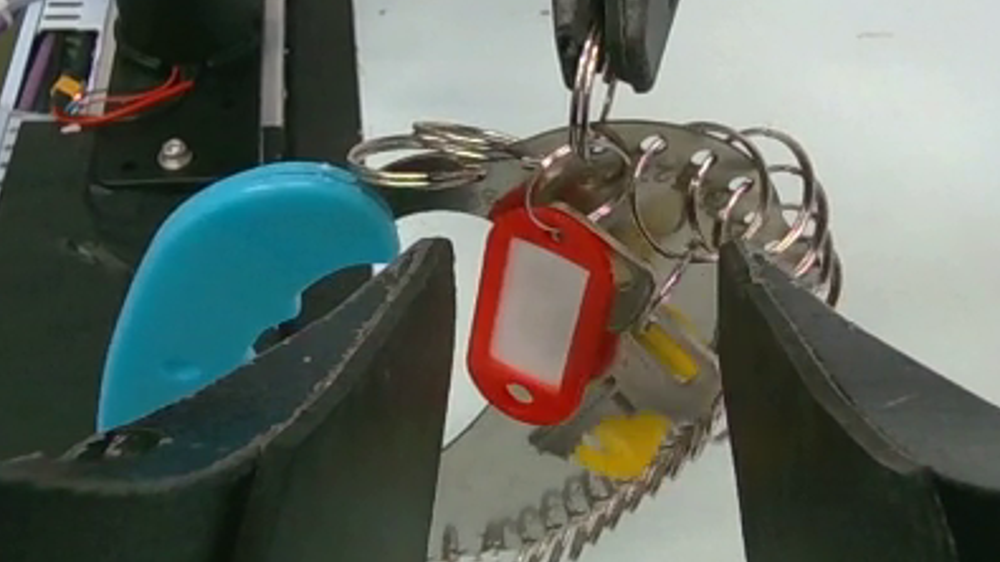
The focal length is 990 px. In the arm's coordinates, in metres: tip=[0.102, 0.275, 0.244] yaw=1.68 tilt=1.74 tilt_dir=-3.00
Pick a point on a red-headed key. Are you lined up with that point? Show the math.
Red-headed key: pixel (537, 345)
Going straight down, the gripper lands at: (571, 315)
Error right in the picture ~ -0.004 m
Error up in the picture ~ 0.000 m
Picture right, in the arm's axes = (cos(yaw), sin(yaw)) = (cos(1.68), sin(1.68)) = (-0.109, 0.994)
Picture up, in the arm's axes = (-sin(yaw), cos(yaw)) = (-0.994, -0.109)
Move = error right * picture right + error up * picture up = -0.004 * (-0.109, 0.994) + 0.000 * (-0.994, -0.109) = (0.000, -0.004) m
Target = tip + move = (0.102, 0.275) + (0.000, -0.004) = (0.102, 0.271) m
Length of the move = sqrt(0.000**2 + (-0.004)**2) = 0.004 m
Lined up (within 0.02 m)? 0.004 < 0.02, so yes
